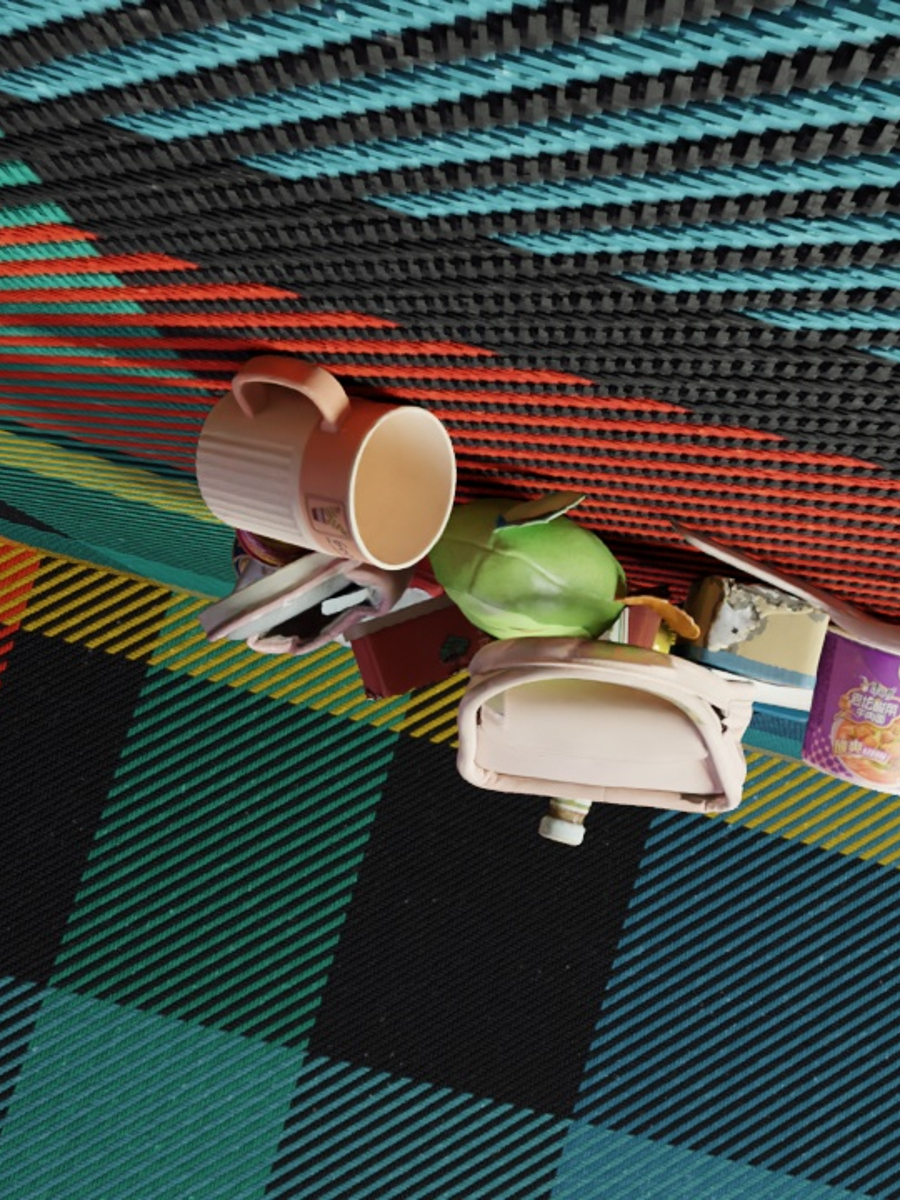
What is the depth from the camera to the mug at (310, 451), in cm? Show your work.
Opposite edges: (202, 426), (454, 500)
Real size across the view ≈ 13.3 cm
Size in pixels = √((454 - 202)² + (500 - 426)²) = 263 px
Focal length ≈ 1530 px
Distance from the camera = focal length × real size / size in pixels = 1530 × 13.3 / 263 = 77.4 cm
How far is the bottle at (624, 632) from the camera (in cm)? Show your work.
Opposite edges: (651, 610), (546, 839)
Real size across the view ≈ 19.7 cm
Size in pixels = √((651 - 546)² + (839 - 610)²) = 252 px
Distance from the camera = focal length × real size / size in pixels = 1530 × 19.7 / 252 = 119.6 cm
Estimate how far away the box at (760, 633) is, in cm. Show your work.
Opposite edges: (684, 606), (824, 639)
Real size across the view ≈ 9.8 cm
Size in pixels = √((824 - 684)² + (639 - 606)²) = 144 px
Distance from the camera = focal length × real size / size in pixels = 1530 × 9.8 / 144 = 104.1 cm
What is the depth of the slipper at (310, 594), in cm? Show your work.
Opposite edges: (206, 636), (408, 570)
Real size across the view ≈ 14.1 cm
Size in pixels = √((408 - 206)² + (636 - 570)²) = 213 px
Distance from the camera = focal length × real size / size in pixels = 1530 × 14.1 / 213 = 101.3 cm
